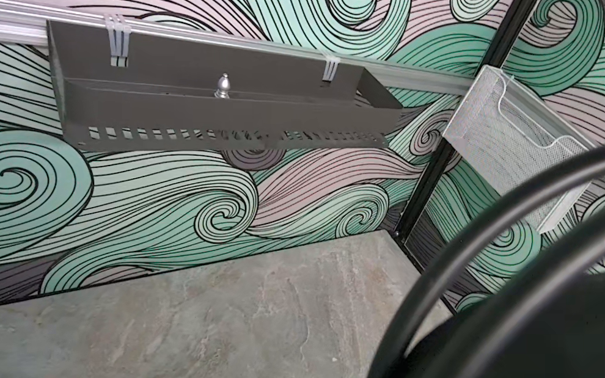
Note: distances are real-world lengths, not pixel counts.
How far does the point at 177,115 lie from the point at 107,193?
278mm

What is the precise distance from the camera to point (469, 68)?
2.672 feet

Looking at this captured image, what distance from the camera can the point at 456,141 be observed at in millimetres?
797

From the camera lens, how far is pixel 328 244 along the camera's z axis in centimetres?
91.6

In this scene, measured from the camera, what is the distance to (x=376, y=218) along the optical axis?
1005 millimetres

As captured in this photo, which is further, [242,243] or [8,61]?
[242,243]

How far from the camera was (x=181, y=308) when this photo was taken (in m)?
0.703

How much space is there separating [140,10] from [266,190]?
351mm

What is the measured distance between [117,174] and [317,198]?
0.372 m

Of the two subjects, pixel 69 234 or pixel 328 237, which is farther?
pixel 328 237

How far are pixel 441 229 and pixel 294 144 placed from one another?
0.564 meters

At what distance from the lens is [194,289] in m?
0.738

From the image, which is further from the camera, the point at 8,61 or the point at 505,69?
the point at 505,69

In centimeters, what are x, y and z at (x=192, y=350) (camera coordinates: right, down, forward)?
(-16.4, 23.6, 65.1)

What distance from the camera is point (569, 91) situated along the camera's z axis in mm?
698

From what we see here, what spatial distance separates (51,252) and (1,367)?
0.506 feet

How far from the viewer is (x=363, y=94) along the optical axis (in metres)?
0.660

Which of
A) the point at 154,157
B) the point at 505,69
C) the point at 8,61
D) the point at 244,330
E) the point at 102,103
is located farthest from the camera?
the point at 505,69

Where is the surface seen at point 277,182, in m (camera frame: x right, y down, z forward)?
(-0.040, -0.008, 0.786)

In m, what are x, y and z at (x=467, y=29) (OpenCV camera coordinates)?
(0.311, -0.277, 0.753)

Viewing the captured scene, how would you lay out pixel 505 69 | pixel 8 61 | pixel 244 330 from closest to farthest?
pixel 8 61 → pixel 244 330 → pixel 505 69

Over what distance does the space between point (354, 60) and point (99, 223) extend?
451 mm

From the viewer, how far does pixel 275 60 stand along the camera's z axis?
586mm
